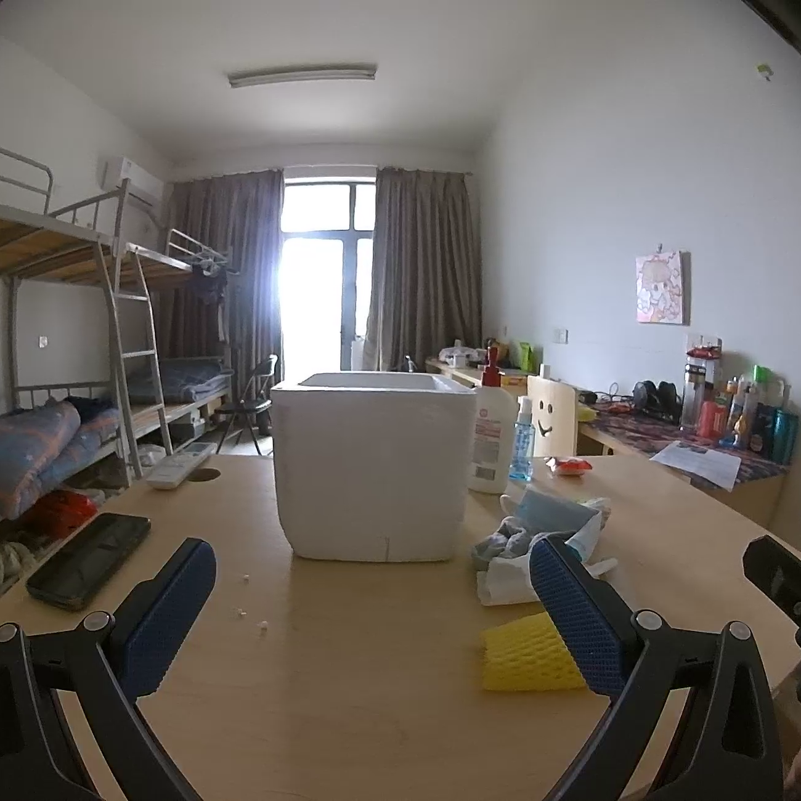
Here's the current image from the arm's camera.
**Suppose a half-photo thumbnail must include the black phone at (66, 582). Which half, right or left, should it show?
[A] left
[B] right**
A

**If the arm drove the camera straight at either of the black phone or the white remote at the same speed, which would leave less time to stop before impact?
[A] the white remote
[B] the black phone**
B

